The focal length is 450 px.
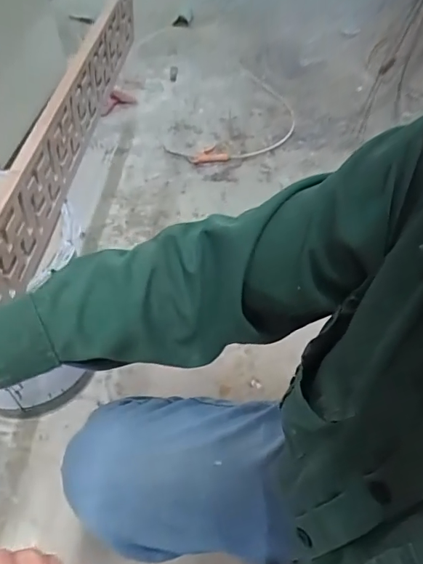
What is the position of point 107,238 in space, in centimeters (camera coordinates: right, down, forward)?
(-27.7, -11.8, 120.9)

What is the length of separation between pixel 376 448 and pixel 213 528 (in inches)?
10.74

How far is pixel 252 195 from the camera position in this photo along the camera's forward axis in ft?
4.233

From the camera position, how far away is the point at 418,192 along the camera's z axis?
0.269 meters

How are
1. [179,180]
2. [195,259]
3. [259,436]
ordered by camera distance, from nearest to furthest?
[195,259]
[259,436]
[179,180]

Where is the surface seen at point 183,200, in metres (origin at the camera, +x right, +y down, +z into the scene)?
(-0.078, -0.225, 1.257)

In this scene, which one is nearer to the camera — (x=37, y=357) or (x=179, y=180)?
(x=37, y=357)

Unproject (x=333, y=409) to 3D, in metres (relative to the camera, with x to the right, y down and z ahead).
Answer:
(0.081, 0.085, 0.300)

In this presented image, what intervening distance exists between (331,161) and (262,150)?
22.2 centimetres

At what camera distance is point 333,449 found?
313 millimetres

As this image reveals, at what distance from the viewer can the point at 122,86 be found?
1.406 m

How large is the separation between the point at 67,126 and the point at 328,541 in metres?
0.642

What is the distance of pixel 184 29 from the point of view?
154.1 cm

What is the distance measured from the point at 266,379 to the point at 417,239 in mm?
702

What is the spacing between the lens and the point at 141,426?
0.491m

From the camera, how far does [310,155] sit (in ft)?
4.517

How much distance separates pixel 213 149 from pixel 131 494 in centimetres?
110.3

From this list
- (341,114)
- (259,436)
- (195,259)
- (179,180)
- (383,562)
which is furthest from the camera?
(341,114)

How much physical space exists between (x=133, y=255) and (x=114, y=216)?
0.889m

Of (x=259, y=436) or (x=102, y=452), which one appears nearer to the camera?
(x=102, y=452)

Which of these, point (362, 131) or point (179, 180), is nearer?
point (179, 180)

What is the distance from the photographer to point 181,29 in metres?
1.527

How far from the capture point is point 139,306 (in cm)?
36.7
